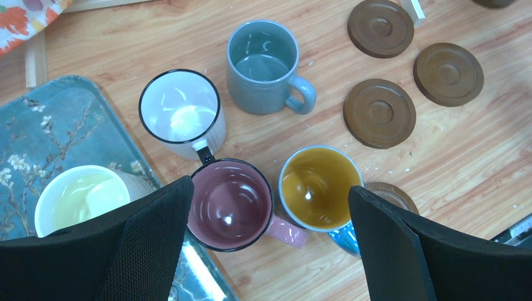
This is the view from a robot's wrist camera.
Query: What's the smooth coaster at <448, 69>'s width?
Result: ~11.0 cm
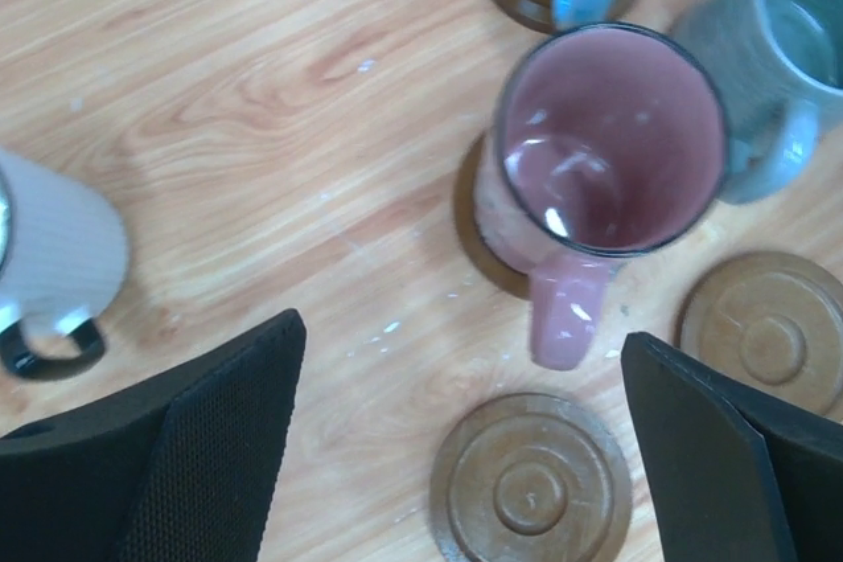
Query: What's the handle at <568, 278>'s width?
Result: ~2.6 cm
